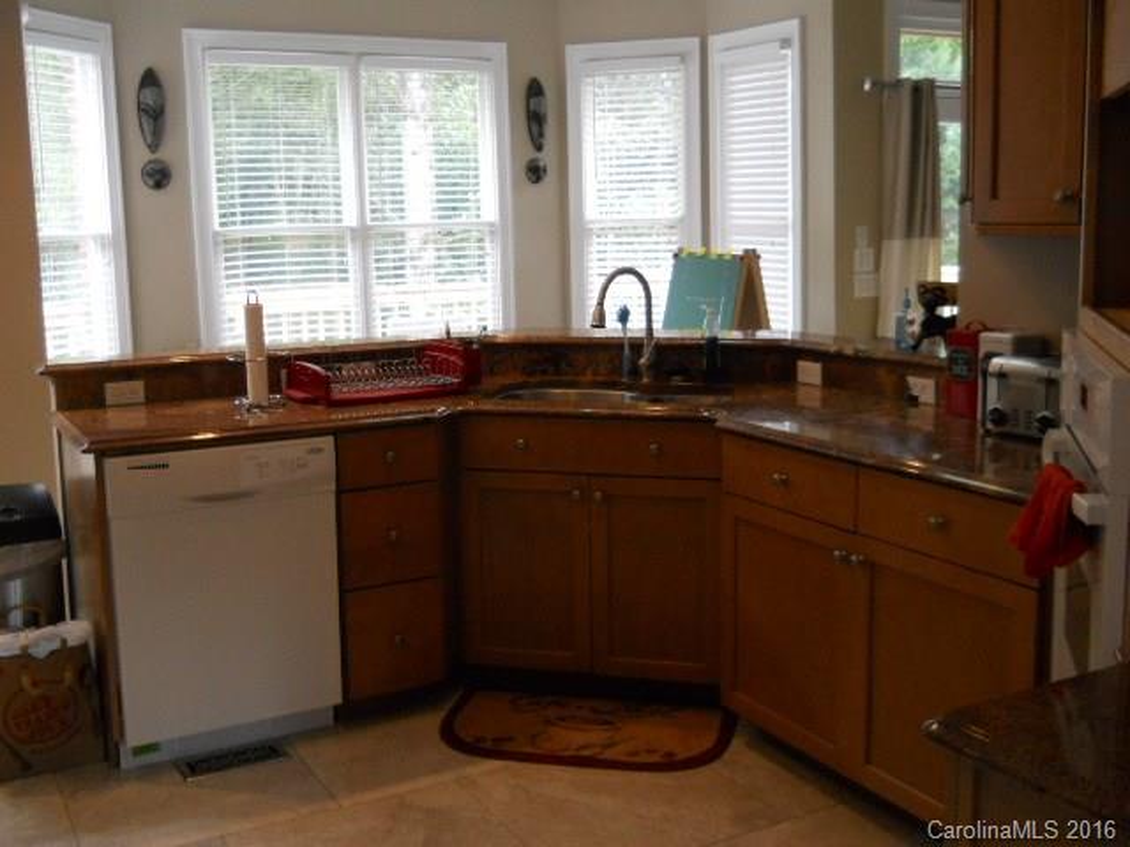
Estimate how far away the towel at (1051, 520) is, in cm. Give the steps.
Endpoints: (1047, 463), (1047, 575)
Actual span: about 18.0 cm
Apparent span = 575 - 463 = 112 px
Focal length: about 1210 px
Depth = focal length * actual span / apparent span = 1210 * 18.0 / 112 = 194.5 cm
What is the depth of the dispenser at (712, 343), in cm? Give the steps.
Endpoints: (712, 303), (713, 382)
Actual span: about 25.1 cm
Apparent span = sqrt((713 - 712)^2 + (382 - 303)^2) = 79 px
Depth = focal length * actual span / apparent span = 1210 * 25.1 / 79 = 384.4 cm
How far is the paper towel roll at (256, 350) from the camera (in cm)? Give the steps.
Endpoints: (252, 293), (258, 407)
Actual span: about 32.5 cm
Apparent span = sqrt((258 - 252)^2 + (407 - 293)^2) = 114 px
Depth = focal length * actual span / apparent span = 1210 * 32.5 / 114 = 345.0 cm
